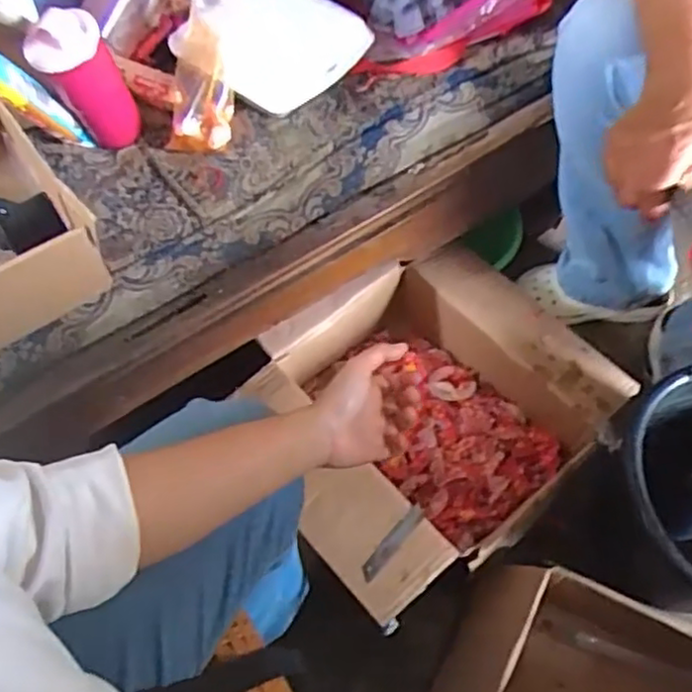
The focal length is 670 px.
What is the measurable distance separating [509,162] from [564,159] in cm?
7.5

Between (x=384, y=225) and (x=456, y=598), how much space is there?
18.26 inches

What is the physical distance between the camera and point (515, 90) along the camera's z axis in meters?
0.855

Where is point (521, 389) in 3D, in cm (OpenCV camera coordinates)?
(24.1, 6.1, 93.1)

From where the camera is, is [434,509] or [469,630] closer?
[469,630]

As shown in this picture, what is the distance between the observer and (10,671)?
26.1 cm

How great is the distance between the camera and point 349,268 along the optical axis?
32.08 inches

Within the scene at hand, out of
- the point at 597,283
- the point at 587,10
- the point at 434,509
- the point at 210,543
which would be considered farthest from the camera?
the point at 597,283

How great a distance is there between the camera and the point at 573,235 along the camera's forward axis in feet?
3.134

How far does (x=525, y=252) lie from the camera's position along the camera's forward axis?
112.5cm

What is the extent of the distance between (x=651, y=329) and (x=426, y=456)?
440 millimetres

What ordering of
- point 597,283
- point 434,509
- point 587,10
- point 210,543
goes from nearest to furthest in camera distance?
point 210,543, point 587,10, point 434,509, point 597,283

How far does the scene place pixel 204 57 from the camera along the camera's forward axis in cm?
75.6

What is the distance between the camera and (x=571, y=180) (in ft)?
2.793

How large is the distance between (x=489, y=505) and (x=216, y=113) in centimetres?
58.2

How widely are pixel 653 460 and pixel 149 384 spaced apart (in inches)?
28.65

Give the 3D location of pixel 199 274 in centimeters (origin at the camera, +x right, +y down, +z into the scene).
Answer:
(-15.9, -7.7, 72.4)

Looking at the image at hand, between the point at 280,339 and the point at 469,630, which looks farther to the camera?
the point at 280,339

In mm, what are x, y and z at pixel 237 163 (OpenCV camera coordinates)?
(-122, -203, 751)

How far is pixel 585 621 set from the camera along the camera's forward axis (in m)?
0.831

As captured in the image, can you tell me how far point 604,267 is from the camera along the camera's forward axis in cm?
96.1

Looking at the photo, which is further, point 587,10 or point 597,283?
point 597,283

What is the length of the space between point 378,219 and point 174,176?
0.774 feet
